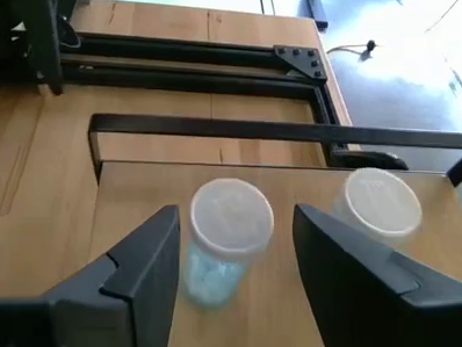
How big is the gap between the gripper tips and the white cap at (231,217)? It's 0.6 cm.
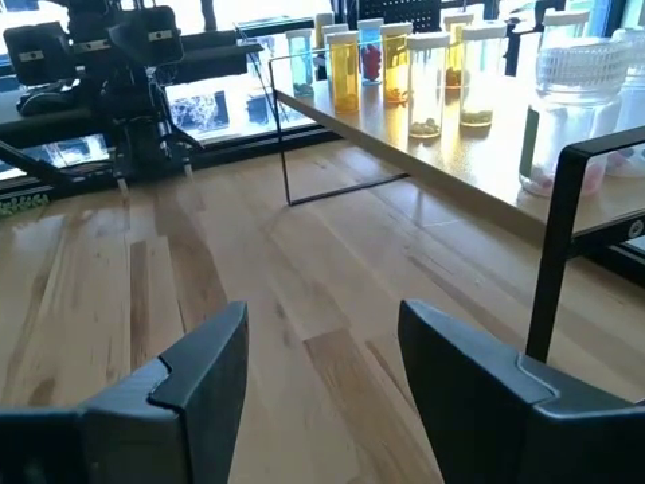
How big is the gap between the gripper tips and the white cap at (491,28)? It's 24.4 cm.
